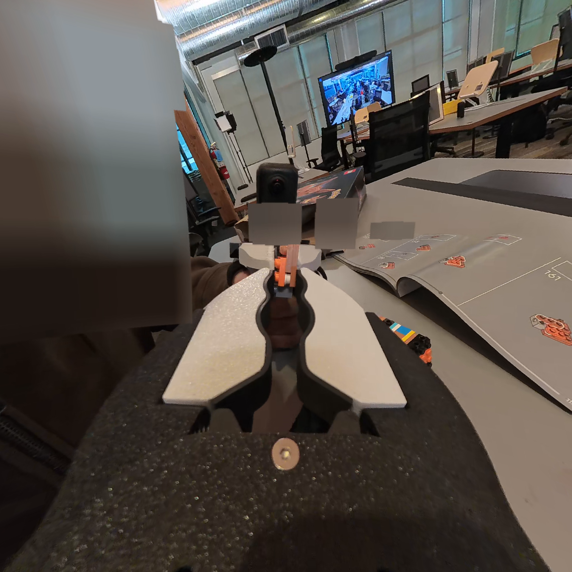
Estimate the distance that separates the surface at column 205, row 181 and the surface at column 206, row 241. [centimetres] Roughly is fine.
about 100cm
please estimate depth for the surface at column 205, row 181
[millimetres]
about 2766mm
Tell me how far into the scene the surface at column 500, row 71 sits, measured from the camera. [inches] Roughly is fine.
about 138in
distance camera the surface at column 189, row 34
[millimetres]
about 3757mm
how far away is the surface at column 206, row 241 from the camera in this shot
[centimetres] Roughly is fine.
about 219cm
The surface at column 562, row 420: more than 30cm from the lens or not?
no
